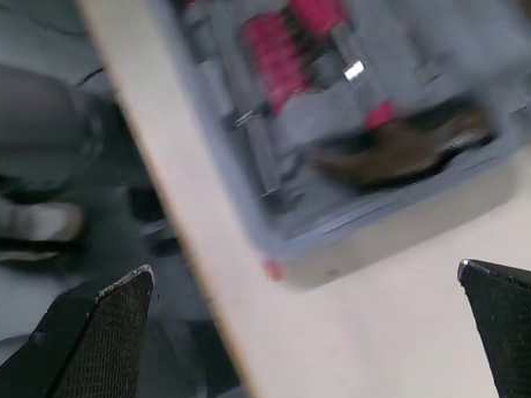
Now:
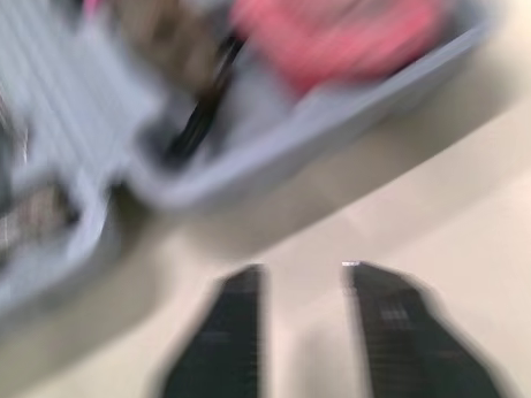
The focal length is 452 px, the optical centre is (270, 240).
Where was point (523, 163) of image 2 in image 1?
out of view
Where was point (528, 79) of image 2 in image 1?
out of view
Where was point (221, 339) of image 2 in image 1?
on the gripper
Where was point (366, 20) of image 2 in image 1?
out of view
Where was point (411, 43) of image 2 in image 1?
out of view
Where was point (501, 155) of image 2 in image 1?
out of view
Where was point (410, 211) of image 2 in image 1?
out of view
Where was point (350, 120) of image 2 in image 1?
out of view
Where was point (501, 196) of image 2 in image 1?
out of view
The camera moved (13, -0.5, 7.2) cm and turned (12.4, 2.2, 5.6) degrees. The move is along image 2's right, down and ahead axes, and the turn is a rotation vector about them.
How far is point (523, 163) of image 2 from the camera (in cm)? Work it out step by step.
In image 1: out of view, so can't triangulate
Depth by eye ~ 12.9 cm
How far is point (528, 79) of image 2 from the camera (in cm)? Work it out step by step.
In image 1: out of view, so can't triangulate
Depth by eye ~ 13.8 cm
